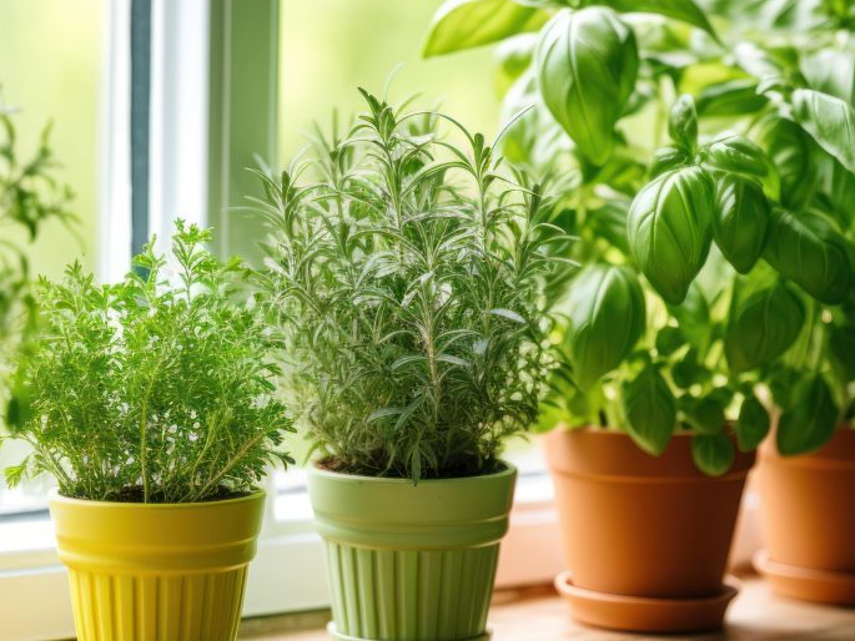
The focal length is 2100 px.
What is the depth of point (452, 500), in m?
1.066
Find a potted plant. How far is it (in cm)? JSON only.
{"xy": [742, 196], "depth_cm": 107.0}
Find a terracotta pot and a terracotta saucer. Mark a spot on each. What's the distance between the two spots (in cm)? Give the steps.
Terracotta pot: at (643, 530), depth ≈ 116.7 cm
Terracotta saucer: at (645, 609), depth ≈ 117.9 cm
Difference in the image plane ≈ 4.5 cm
Depth difference = 117.9 - 116.7 = 1.2 cm
Distance = √(difference in the image plane² + depth difference²) = √(4.5² + 1.2²) = 4.7 cm
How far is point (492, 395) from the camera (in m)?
1.080
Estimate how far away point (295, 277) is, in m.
1.060
